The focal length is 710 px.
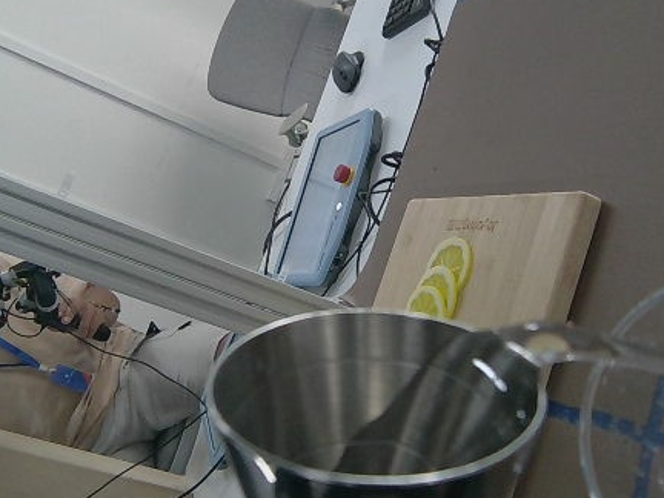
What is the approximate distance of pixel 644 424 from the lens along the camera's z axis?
0.201 meters

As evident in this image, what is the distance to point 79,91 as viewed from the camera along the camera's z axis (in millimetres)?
2479

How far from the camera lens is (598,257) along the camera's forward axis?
1.540ft

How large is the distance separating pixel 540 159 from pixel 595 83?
6.8cm

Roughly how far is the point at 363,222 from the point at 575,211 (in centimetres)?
60.4

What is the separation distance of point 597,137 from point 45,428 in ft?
4.900

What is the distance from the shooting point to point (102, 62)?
2.514 m

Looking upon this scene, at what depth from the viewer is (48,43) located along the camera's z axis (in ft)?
7.998

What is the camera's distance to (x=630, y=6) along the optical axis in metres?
0.526

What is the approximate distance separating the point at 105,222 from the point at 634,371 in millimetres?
528

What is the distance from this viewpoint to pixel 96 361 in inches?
66.80

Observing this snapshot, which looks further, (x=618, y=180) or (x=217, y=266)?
(x=217, y=266)

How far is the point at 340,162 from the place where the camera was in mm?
1165

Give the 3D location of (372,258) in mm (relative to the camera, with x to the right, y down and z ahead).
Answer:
(43, 10, 755)

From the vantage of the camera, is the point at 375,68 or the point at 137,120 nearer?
the point at 375,68

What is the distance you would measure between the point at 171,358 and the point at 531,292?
3.820ft

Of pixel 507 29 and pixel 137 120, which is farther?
pixel 137 120

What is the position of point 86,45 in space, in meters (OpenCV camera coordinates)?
(-0.874, -0.726, 2.492)

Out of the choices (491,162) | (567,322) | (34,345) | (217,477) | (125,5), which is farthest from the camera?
(125,5)

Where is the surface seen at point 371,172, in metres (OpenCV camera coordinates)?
(0.060, -0.118, 1.101)

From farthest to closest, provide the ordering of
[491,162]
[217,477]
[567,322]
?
[217,477], [491,162], [567,322]

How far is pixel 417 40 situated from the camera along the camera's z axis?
1153 mm

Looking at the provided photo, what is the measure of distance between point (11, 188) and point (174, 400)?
1.058 metres
